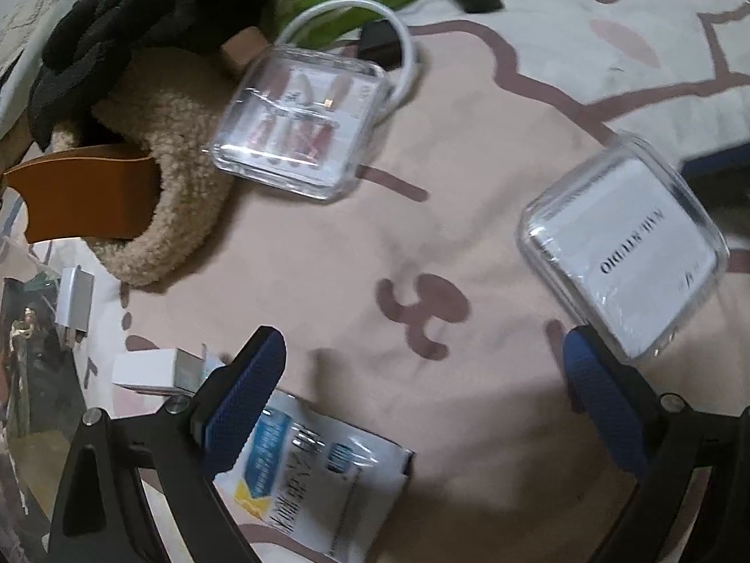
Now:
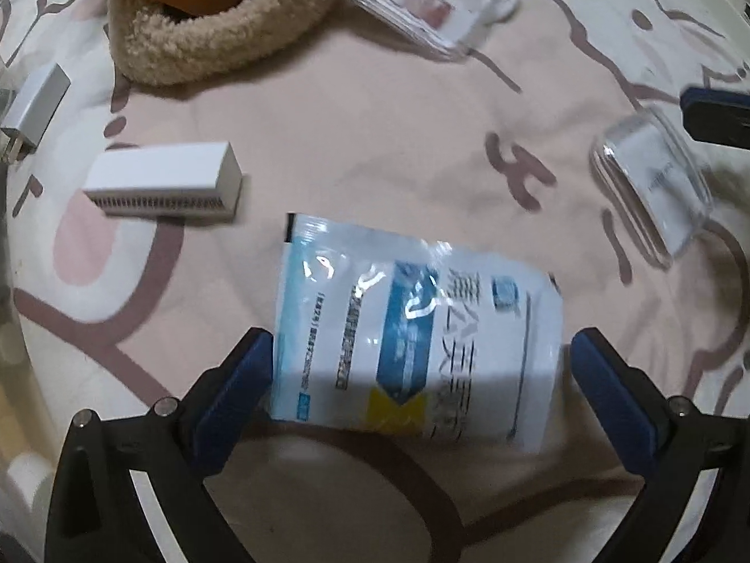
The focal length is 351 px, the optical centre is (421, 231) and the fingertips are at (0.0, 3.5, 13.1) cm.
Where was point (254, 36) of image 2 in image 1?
[175, 242]
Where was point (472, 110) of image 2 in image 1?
[361, 258]
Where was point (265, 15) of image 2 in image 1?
[171, 226]
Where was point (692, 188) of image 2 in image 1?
[696, 233]
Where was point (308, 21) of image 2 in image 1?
[214, 205]
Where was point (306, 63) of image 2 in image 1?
[230, 241]
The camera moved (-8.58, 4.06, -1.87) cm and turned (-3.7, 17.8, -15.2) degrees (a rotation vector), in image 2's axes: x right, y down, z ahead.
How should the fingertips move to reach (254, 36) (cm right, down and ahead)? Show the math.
In image 1: (175, 242)
Lens distortion: too large to triangulate
Estimated depth ≈ 11.6 cm
Right of the camera ≈ -6.9 cm
Down from the camera ≈ -8.0 cm
From the fingertips = (right, down, depth) − fingertips = (-6.9, -8.0, 11.6) − (0.0, 3.5, 13.1) = (-6.9, -11.5, -1.5) cm
Between the fingers? no
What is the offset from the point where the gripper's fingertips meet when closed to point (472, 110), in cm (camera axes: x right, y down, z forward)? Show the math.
In image 1: (361, 258)
Lens distortion: small
With the camera's turn undone = (361, 258) rotated by (3.7, -17.8, 15.2) degrees = (237, 203)
Parallax in x = 237 − 472 = -235 px
Pixels from centre = 237 − 421 = -184 px
Depth = (focal length × move right − pixels from centre × move ahead) / parallax = (351 × (-8.58) − (-184) × (-1.87)) / (-235) = (-3011.58 − 344.08) / (-235) = -3355.66 / (-235) = 14.3 cm
Right of the camera ≈ 2.2 cm
Down from the camera ≈ -5.2 cm
From the fingertips = (right, down, depth) − fingertips = (2.2, -5.2, 14.3) − (0.0, 3.5, 13.1) = (2.2, -8.7, 1.2) cm
Between the fingers? no
